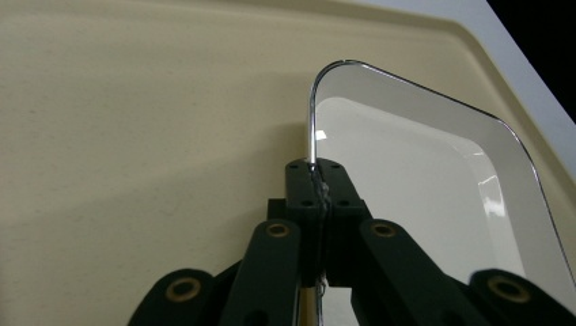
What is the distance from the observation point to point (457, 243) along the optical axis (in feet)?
0.63

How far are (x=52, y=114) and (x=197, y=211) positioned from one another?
68mm

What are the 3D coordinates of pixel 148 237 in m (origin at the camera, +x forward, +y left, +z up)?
(0.112, 0.053, -0.028)

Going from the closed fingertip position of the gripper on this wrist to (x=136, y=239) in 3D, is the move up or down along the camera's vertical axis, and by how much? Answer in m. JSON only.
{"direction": "down", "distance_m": 0.021}

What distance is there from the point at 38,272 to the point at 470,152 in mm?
266

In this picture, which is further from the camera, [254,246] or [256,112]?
[256,112]

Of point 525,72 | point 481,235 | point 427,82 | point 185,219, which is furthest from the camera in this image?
point 525,72

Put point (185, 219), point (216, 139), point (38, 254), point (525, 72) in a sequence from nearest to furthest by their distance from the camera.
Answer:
point (38, 254) < point (185, 219) < point (216, 139) < point (525, 72)

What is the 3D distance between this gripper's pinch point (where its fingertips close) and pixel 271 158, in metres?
0.05

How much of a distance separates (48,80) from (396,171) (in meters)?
0.19

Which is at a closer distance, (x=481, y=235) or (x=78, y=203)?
(x=78, y=203)

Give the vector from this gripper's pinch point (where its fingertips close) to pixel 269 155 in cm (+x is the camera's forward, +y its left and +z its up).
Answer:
(4.3, 1.9, 1.2)

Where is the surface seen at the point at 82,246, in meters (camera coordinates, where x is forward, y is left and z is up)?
(0.101, 0.071, -0.029)

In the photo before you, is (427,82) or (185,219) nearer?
(185,219)

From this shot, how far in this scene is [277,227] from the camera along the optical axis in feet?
0.24

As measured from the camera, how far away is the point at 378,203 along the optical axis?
0.583ft

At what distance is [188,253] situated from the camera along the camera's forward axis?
0.12 meters

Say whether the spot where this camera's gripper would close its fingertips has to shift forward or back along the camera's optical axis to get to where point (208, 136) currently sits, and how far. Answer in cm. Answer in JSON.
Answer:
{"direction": "forward", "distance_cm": 2.9}

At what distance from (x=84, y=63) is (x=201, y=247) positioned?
9.6 centimetres

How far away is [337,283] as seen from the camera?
84 millimetres

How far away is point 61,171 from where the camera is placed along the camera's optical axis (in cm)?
10.8

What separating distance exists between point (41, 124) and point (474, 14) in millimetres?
461

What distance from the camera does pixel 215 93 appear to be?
15.4 cm

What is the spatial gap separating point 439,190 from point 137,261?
0.19 metres

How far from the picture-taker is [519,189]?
0.22 meters

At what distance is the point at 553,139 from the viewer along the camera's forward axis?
0.32 metres

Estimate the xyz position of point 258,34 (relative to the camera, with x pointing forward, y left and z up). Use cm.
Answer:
(18.2, 1.8, 8.0)
